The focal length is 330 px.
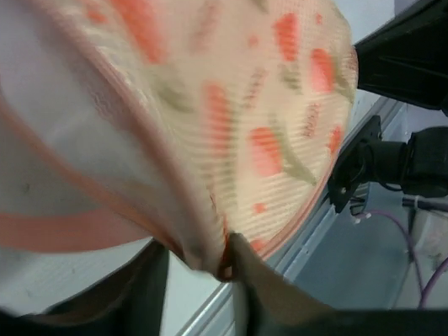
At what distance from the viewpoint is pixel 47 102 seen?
11.1 centimetres

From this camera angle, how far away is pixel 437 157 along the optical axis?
400mm

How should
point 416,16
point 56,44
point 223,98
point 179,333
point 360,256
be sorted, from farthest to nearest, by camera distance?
point 360,256
point 179,333
point 416,16
point 223,98
point 56,44

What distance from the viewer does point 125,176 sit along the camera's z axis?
111 millimetres

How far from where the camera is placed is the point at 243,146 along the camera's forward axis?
0.152 meters

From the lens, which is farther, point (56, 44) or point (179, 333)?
point (179, 333)

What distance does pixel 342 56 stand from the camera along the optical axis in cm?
20.8

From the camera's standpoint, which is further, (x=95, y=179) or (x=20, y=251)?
(x=20, y=251)

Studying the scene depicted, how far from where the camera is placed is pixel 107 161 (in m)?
0.110

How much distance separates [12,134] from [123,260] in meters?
0.100

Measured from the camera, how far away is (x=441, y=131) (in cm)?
41.1

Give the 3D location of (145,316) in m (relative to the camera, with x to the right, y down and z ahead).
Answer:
(-0.020, 0.037, 0.080)

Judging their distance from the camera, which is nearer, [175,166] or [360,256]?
[175,166]

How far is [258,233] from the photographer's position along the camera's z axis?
0.492ft

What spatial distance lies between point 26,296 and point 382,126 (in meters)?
0.594

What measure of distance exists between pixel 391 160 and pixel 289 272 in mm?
212

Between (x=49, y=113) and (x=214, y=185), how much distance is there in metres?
0.066

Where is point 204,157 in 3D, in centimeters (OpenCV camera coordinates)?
(-0.8, -0.4, 13.6)

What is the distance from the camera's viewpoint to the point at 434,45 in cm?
20.9

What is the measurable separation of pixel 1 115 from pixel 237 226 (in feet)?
0.392

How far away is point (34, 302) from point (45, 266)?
2.0 cm

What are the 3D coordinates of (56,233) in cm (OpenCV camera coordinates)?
(-9.1, 3.5, 17.5)

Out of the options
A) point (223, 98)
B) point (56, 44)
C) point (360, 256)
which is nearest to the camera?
point (56, 44)
